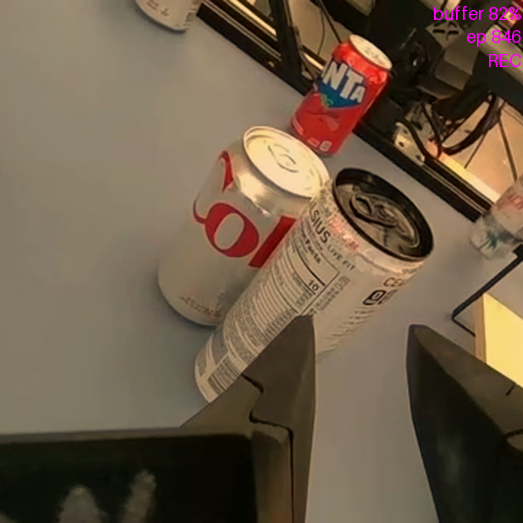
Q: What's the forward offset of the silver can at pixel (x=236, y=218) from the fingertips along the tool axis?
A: 14.8 cm
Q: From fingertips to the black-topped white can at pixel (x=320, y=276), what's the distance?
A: 9.5 cm
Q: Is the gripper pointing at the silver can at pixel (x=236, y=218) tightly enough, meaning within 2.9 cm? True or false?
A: False
